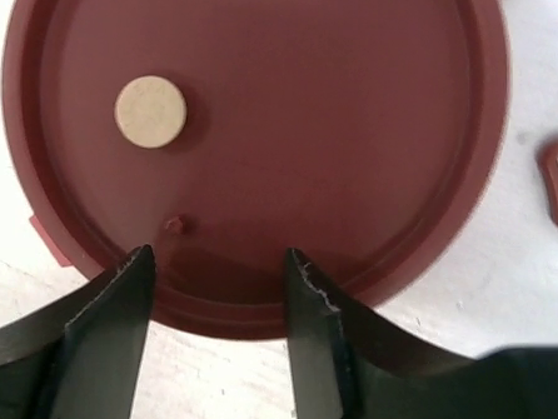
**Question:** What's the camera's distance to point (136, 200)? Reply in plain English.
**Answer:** Its depth is about 5.9 in.

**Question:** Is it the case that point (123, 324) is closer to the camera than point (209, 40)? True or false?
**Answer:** True.

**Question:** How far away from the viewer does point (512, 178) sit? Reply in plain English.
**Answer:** 8.0 in from the camera.

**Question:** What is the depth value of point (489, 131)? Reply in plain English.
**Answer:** 5.3 in.

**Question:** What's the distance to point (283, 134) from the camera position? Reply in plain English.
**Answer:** I'd estimate 5.7 in.

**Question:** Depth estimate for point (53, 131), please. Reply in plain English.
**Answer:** 5.9 in, roughly.

